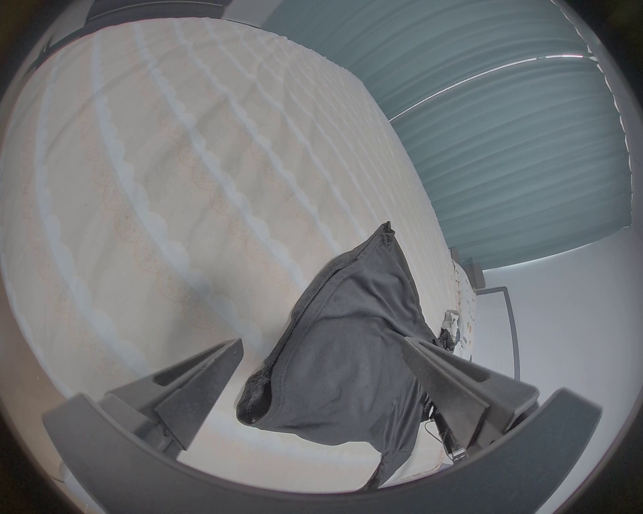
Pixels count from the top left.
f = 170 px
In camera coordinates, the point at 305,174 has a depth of 0.226m.
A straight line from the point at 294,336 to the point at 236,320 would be 0.058m long.
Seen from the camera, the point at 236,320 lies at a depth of 0.132m.
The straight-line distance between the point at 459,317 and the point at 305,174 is 0.890m.
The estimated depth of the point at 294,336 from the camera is 0.160m.
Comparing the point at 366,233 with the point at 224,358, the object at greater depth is the point at 366,233.
